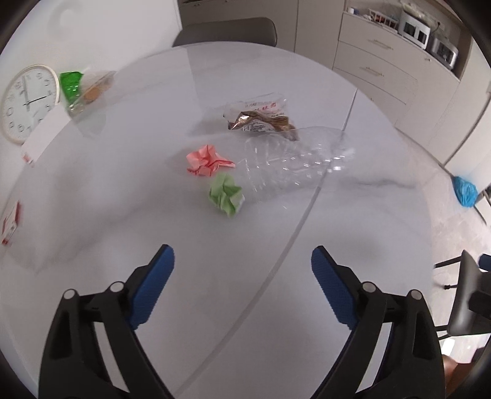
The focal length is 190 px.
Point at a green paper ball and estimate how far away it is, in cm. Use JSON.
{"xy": [226, 196], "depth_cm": 19.5}
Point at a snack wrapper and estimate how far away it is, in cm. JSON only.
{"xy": [261, 118], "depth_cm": 23.4}
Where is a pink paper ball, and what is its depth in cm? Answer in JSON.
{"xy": [206, 160], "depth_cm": 22.4}
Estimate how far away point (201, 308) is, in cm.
16.3
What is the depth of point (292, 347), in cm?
14.0
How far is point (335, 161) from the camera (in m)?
0.241
